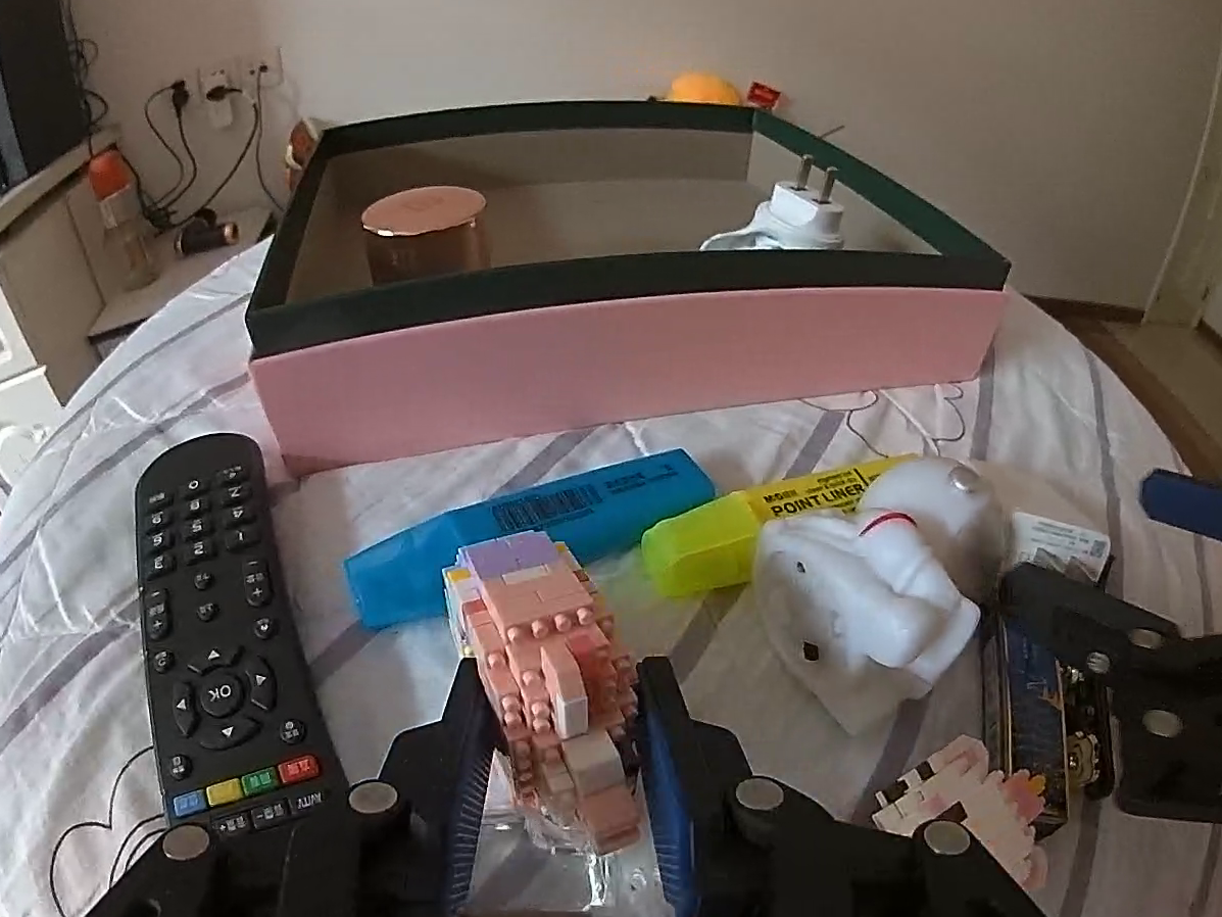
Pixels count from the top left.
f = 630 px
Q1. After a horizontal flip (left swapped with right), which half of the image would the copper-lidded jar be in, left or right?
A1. right

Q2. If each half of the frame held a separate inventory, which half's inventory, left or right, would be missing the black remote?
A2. right

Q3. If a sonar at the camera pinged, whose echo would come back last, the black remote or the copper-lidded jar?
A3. the copper-lidded jar

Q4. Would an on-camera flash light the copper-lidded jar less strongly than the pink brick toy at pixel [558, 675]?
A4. yes

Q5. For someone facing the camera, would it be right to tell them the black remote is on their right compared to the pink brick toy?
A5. yes

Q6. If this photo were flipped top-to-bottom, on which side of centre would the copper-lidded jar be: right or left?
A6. left

